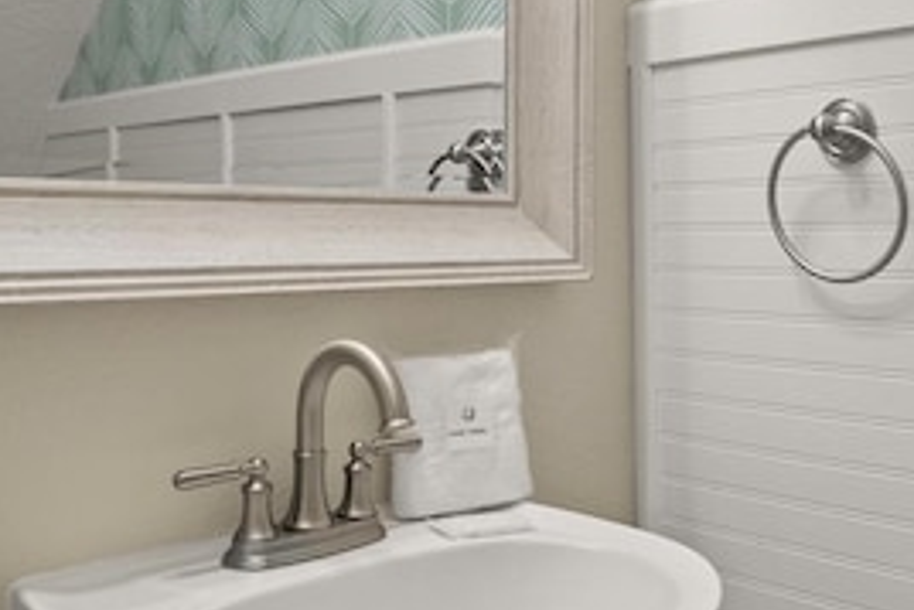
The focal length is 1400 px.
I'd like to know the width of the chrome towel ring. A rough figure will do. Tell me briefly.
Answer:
17 centimeters wide.
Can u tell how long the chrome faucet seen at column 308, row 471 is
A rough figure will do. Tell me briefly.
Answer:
Roughly 21 centimeters at its longest.
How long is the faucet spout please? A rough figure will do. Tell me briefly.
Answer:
Best guess, 16 centimeters.
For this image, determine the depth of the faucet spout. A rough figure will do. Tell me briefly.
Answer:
Depth: 114 centimeters.
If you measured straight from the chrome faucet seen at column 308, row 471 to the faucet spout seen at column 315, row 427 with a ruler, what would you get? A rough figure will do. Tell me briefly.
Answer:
~4 centimeters
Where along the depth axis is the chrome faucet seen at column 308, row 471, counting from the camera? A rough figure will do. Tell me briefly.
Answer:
115 centimeters, roughly.
